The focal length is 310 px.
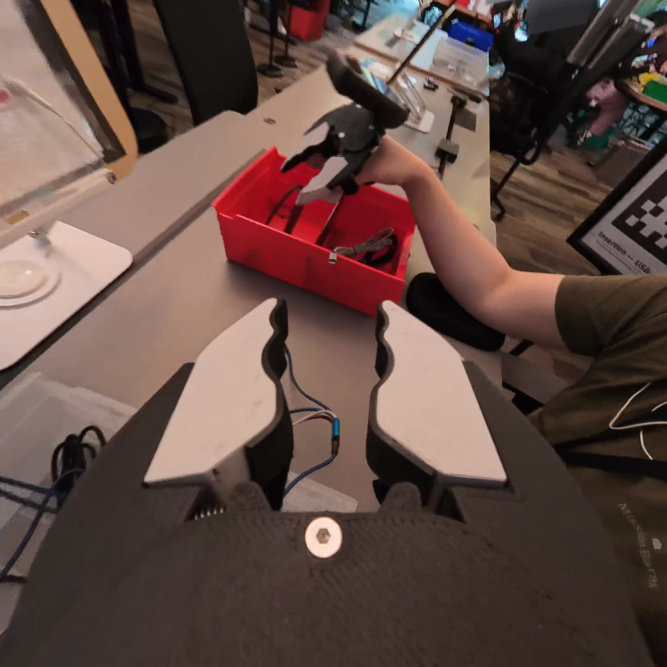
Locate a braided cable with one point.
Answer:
(367, 245)

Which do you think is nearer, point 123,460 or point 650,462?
point 123,460

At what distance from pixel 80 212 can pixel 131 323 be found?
23.8cm

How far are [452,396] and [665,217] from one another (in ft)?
2.948

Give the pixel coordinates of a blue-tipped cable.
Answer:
[335, 429]

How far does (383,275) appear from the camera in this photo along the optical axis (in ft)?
1.365

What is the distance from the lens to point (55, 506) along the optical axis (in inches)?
11.04

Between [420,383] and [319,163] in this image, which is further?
[319,163]

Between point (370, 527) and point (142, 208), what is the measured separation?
617 mm

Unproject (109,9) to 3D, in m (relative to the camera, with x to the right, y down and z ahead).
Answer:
(-1.334, -1.940, 1.772)

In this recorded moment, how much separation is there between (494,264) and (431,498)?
50.1 centimetres

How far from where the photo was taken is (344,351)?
1.488ft

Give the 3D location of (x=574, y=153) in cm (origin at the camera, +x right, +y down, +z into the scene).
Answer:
(291.5, -217.7, 363.4)

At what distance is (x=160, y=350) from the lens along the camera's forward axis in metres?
0.387

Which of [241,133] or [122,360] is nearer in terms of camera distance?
[122,360]

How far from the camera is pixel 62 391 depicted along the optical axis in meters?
0.253

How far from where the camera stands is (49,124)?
0.941 ft

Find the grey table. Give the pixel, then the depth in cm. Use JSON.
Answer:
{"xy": [173, 314], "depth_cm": 41.8}

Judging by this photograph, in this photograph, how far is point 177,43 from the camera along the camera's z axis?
2.406 ft

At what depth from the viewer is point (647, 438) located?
336mm
